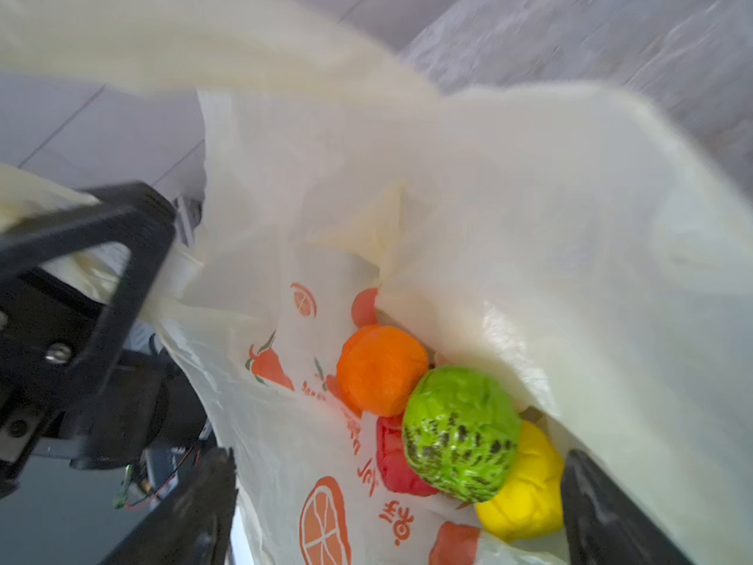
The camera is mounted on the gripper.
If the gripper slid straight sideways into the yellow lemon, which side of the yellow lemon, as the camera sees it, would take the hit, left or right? Left
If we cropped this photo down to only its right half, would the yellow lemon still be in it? Yes
